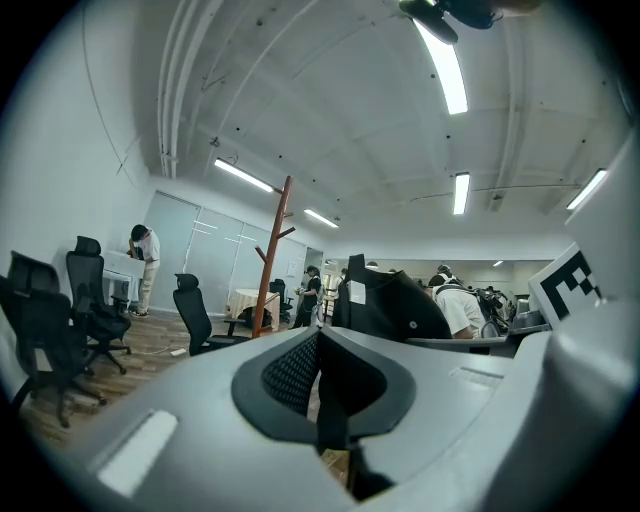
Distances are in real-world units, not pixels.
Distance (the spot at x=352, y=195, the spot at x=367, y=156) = 1.49 meters
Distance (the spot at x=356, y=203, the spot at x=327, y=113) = 2.91 meters
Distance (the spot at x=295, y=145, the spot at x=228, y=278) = 3.34 meters
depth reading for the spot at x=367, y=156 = 2.69 meters
